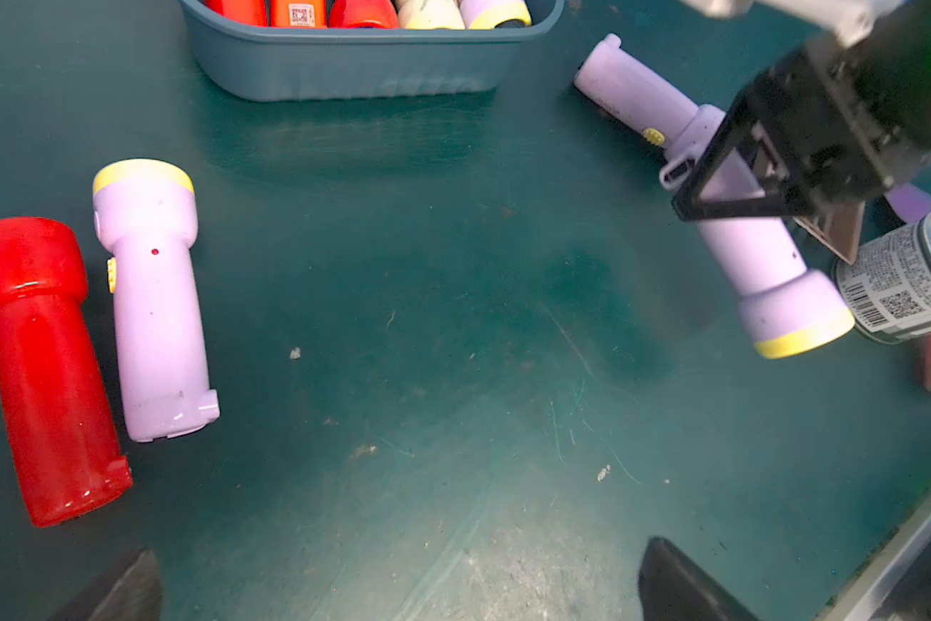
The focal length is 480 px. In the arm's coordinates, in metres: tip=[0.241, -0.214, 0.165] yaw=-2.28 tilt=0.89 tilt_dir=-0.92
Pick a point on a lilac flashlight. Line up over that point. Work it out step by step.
Lilac flashlight: at (775, 291)
Spot straight below the gripper: (320, 499)
Gap right in the image: about 0.242 m
Gap up in the image: about 0.099 m
Image right, in the arm's axes = (cos(yaw), sin(yaw)) = (cos(-2.28), sin(-2.28)) = (-0.651, -0.759)
Image up, in the arm's axes = (-sin(yaw), cos(yaw)) = (0.759, -0.651)
Move = gap right * image right + gap up * image up = 0.242 * (-0.651, -0.759) + 0.099 * (0.759, -0.651) = (-0.082, -0.248) m
New position = tip + move = (0.241, -0.214) + (-0.082, -0.248) = (0.159, -0.462) m
Distance to move = sqrt((-0.082)^2 + (-0.248)^2) = 0.261 m
Lined up already (within 0.02 m)? 0.261 >= 0.02, so no
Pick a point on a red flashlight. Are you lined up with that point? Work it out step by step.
Red flashlight: at (38, 363)
Spot straight below the gripper: (320, 499)
Gap right in the image: about -0.117 m
Gap up in the image: about 0.049 m
Image right, in the arm's axes = (cos(yaw), sin(yaw)) = (cos(-2.28), sin(-2.28)) = (-0.651, -0.759)
Image up, in the arm's axes = (-sin(yaw), cos(yaw)) = (0.759, -0.651)
Move = gap right * image right + gap up * image up = -0.117 * (-0.651, -0.759) + 0.049 * (0.759, -0.651) = (0.113, 0.057) m
New position = tip + move = (0.241, -0.214) + (0.113, 0.057) = (0.354, -0.157) m
Distance to move = sqrt(0.113^2 + 0.057^2) = 0.127 m
Lined up (within 0.02 m)? 0.127 >= 0.02, so no
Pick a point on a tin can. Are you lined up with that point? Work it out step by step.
Tin can: at (922, 273)
Spot straight below the gripper: (320, 499)
Gap right in the image: about 0.372 m
Gap up in the image: about 0.122 m
Image right, in the arm's axes = (cos(yaw), sin(yaw)) = (cos(-2.28), sin(-2.28)) = (-0.651, -0.759)
Image up, in the arm's axes = (-sin(yaw), cos(yaw)) = (0.759, -0.651)
Move = gap right * image right + gap up * image up = 0.372 * (-0.651, -0.759) + 0.122 * (0.759, -0.651) = (-0.150, -0.362) m
New position = tip + move = (0.241, -0.214) + (-0.150, -0.362) = (0.091, -0.576) m
Distance to move = sqrt((-0.150)^2 + (-0.362)^2) = 0.392 m
Lined up (within 0.02 m)? 0.392 >= 0.02, so no
